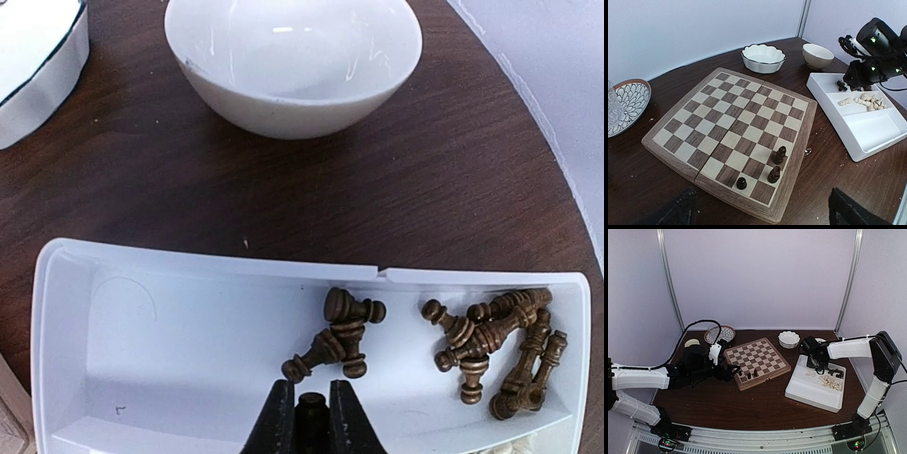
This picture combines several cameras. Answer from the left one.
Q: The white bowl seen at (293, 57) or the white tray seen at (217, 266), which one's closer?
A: The white tray is closer.
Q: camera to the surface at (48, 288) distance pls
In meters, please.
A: Around 0.095 m.
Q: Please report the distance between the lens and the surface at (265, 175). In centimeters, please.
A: It's 16.3 cm away.
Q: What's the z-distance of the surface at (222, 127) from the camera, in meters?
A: Somewhere near 0.167 m.
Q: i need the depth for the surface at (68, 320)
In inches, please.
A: About 4.2 in.
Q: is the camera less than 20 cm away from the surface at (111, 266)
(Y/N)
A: Y
